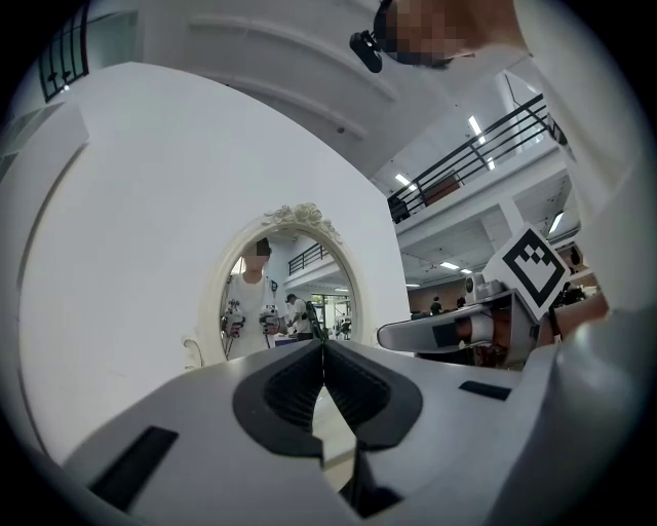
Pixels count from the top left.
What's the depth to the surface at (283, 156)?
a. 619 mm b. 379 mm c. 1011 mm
a
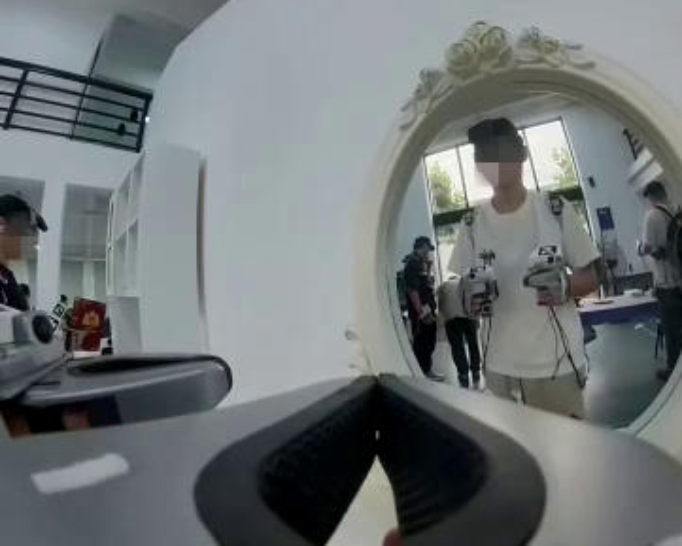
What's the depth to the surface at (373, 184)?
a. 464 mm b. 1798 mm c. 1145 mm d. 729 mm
a
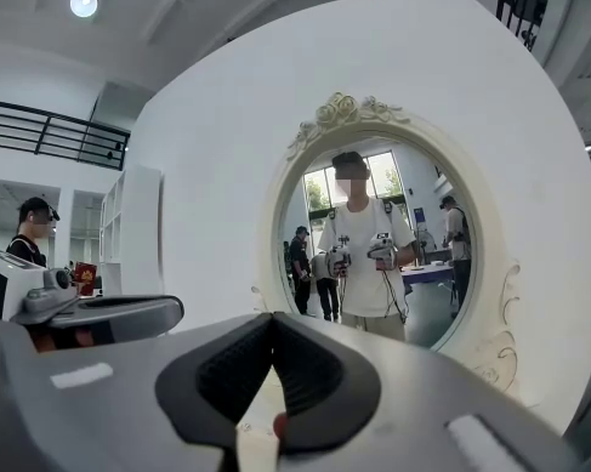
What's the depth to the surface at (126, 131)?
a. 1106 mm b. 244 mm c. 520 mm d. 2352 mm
d
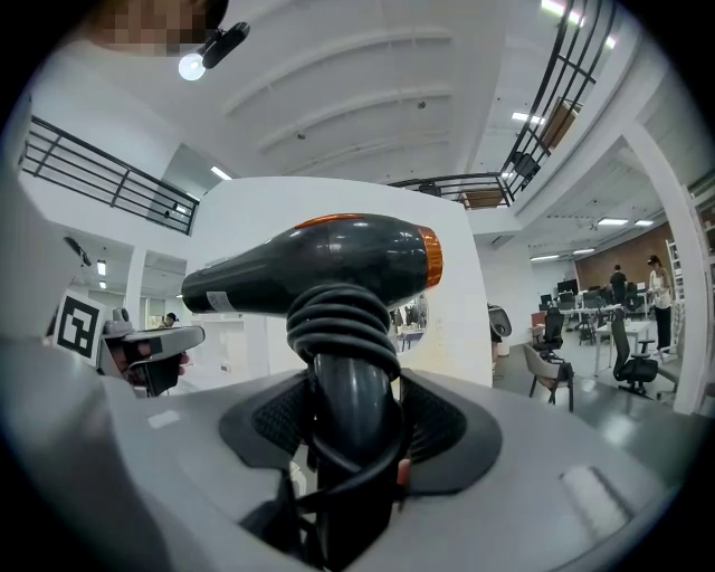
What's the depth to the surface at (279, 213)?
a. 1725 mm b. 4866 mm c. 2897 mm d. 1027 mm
a
